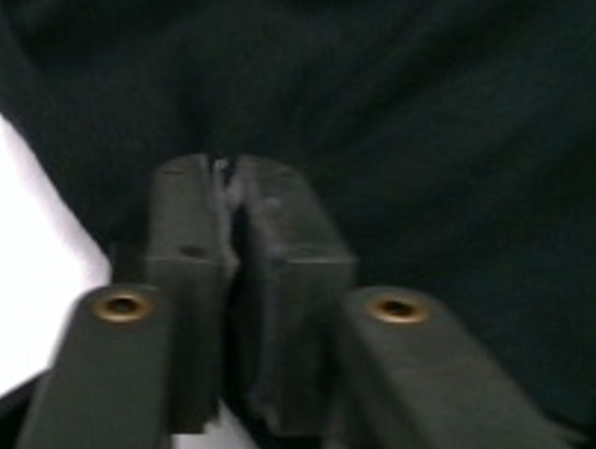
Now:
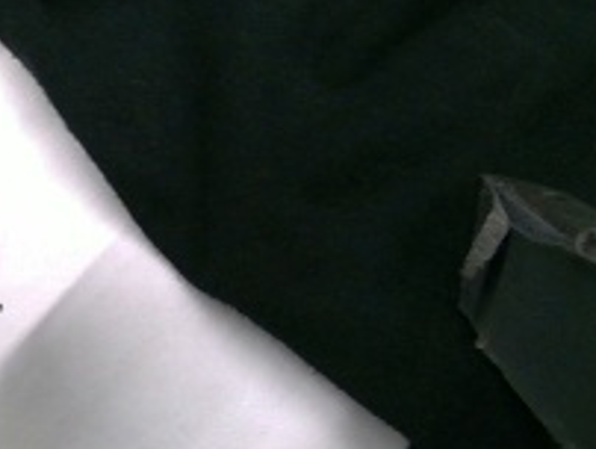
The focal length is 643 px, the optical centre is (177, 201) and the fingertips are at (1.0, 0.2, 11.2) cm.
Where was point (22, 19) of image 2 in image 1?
[15, 86]
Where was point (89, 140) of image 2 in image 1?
[84, 212]
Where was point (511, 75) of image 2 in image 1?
[499, 146]
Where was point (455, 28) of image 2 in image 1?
[446, 95]
